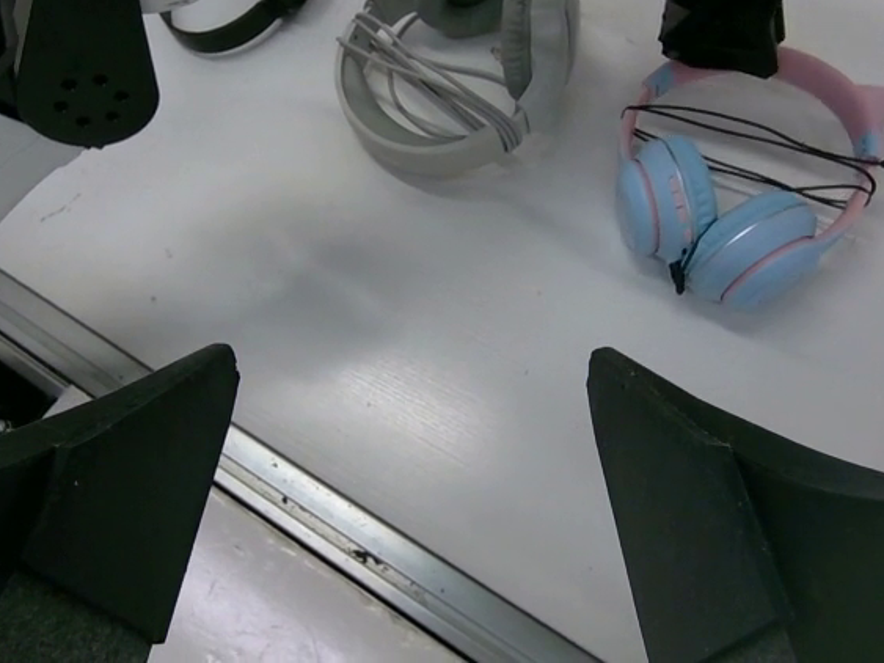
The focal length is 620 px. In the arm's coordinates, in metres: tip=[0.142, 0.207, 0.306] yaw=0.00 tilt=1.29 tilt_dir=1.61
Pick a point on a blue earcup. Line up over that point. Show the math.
Blue earcup: pixel (756, 250)
Going straight down, the gripper lands at: (493, 484)
Error right in the picture ≈ 0.173 m
Error up in the picture ≈ 0.129 m
Picture right, in the arm's axes = (cos(yaw), sin(yaw)) = (cos(0.00), sin(0.00)) = (1.000, 0.000)
Picture up, in the arm's axes = (-sin(yaw), cos(yaw)) = (0.000, 1.000)
Move = error right × picture right + error up × picture up = 0.173 × (1.000, 0.000) + 0.129 × (0.000, 1.000) = (0.173, 0.129) m
New position = tip + move = (0.142, 0.207) + (0.173, 0.129) = (0.315, 0.336) m
Length of the move = √(0.173² + 0.129²) = 0.216 m
Already lined up (within 0.02 m)? 0.216 ≥ 0.02, so no
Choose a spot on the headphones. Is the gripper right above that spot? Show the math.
Headphones: pixel (533, 10)
Going straight down, the gripper lands at: (493, 484)
Error right in the picture ≈ 0.048 m
Error up in the picture ≈ 0.326 m
Picture right, in the arm's axes = (cos(yaw), sin(yaw)) = (cos(0.00), sin(0.00)) = (1.000, 0.000)
Picture up, in the arm's axes = (-sin(yaw), cos(yaw)) = (0.000, 1.000)
Move = error right × picture right + error up × picture up = 0.048 × (1.000, 0.000) + 0.326 × (0.000, 1.000) = (0.048, 0.326) m
New position = tip + move = (0.142, 0.207) + (0.048, 0.326) = (0.190, 0.533) m
Length of the move = √(0.048² + 0.326²) = 0.330 m
Lined up (within 0.02 m)? 0.330 ≥ 0.02, so no
